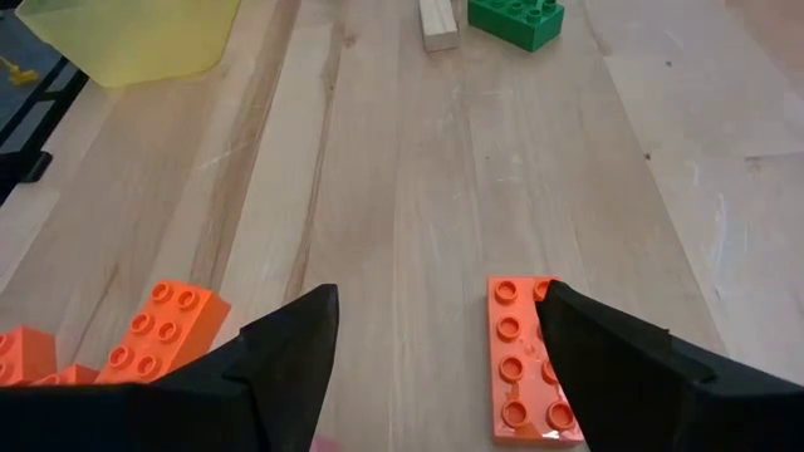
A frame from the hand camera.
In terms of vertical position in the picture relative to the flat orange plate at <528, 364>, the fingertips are further up.
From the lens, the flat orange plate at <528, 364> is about 0.155 meters away.
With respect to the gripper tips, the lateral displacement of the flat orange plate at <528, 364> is 0.037 meters right.
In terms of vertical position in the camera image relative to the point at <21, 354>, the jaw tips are further up.
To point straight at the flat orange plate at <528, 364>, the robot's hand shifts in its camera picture down.
